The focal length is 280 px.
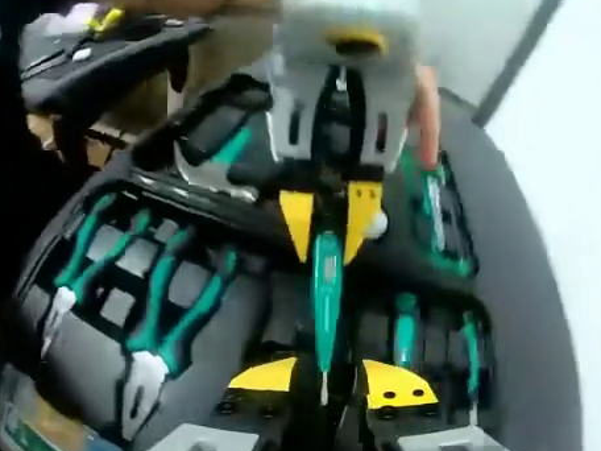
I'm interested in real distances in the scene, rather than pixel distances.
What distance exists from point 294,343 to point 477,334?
157 millimetres

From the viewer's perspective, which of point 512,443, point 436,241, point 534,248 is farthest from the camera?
point 534,248

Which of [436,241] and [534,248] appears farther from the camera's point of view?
[534,248]

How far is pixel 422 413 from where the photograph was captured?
61mm

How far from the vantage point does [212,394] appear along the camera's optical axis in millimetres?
128

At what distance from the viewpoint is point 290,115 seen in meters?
0.156

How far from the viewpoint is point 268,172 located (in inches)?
9.97

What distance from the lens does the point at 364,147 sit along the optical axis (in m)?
0.156

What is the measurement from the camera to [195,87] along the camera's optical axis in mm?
984

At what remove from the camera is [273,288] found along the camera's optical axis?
0.619 ft

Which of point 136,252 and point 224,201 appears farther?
point 224,201

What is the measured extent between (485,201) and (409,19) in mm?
384

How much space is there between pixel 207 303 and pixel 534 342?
12.99 inches

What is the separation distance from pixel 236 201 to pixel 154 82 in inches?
39.17

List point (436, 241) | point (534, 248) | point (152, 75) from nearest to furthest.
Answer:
point (436, 241) → point (534, 248) → point (152, 75)

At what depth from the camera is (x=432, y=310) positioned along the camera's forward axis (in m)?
0.210

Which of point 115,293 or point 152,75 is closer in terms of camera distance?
point 115,293

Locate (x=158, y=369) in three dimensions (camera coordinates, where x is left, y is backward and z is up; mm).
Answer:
(85, -131, -81)

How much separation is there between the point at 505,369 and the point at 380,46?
0.268 m

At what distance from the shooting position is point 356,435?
4.99 inches

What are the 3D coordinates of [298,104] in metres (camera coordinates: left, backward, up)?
(0.003, -0.154, 0.071)

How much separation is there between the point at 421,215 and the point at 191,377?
25.1 cm

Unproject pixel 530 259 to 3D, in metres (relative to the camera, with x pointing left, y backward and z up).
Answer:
(-0.343, -0.312, -0.048)
